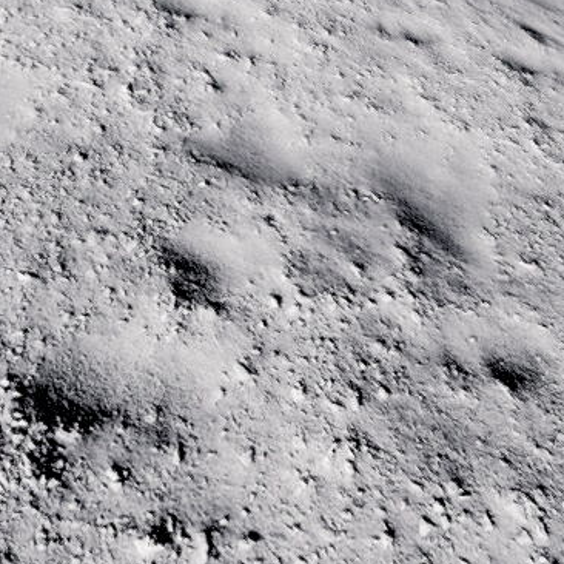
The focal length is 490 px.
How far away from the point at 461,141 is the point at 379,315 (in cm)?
235

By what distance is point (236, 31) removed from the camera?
16.9 ft

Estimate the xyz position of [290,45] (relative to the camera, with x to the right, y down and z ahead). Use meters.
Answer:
(0.09, -2.60, 5.15)

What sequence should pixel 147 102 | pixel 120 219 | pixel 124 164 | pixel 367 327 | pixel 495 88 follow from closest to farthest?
pixel 367 327 < pixel 120 219 < pixel 124 164 < pixel 147 102 < pixel 495 88

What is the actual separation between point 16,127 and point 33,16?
1.49m

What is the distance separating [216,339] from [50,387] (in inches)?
36.7

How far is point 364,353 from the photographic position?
11.1ft

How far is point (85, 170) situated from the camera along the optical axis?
400 cm

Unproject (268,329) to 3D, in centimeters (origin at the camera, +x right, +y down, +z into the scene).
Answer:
(-7, 29, 342)

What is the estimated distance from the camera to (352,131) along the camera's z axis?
4609mm

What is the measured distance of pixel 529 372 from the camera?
339cm

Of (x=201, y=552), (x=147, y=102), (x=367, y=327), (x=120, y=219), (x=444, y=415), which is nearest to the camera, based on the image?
(x=201, y=552)

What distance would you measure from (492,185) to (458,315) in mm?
1612

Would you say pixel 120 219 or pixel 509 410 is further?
pixel 120 219

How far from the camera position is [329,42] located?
17.3 ft

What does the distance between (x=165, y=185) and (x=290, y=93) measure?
65.8 inches

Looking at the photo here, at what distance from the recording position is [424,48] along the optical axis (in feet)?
17.9

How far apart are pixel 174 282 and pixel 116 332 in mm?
477

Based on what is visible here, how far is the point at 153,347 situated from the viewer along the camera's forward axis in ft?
10.8

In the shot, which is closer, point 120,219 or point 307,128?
point 120,219

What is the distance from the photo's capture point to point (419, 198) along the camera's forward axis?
167 inches

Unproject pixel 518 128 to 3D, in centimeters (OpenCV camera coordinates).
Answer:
(260, -168, 493)

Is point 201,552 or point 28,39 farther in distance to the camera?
point 28,39
